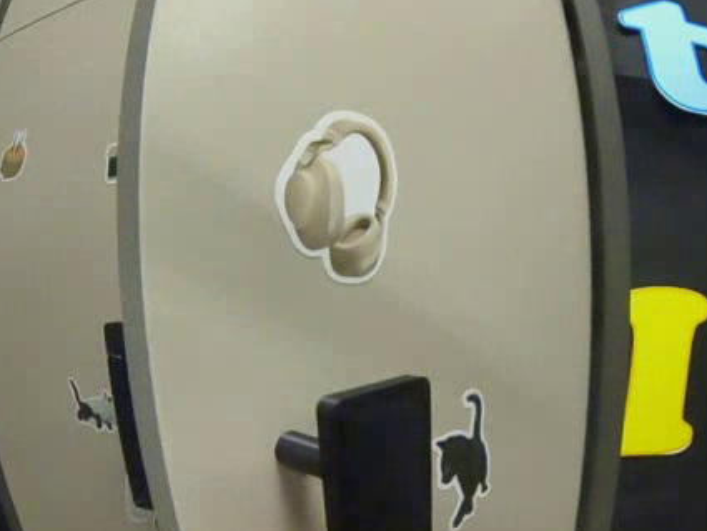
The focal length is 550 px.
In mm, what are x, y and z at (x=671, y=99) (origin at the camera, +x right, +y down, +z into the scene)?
(512, -346, 741)

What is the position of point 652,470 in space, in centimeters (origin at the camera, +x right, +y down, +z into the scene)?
(48.7, 35.5, 70.0)

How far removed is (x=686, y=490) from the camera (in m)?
0.69

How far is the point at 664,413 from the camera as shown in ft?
2.29

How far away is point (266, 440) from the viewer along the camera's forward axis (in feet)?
0.42

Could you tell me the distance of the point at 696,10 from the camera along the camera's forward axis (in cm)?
75.2

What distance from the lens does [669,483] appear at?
695 mm

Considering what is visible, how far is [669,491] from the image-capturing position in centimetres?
69.5

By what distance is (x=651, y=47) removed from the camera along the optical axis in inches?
29.63

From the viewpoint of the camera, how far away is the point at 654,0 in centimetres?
76.3

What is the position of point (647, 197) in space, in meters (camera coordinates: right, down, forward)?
(0.447, -0.140, 0.732)

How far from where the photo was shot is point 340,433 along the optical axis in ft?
0.34
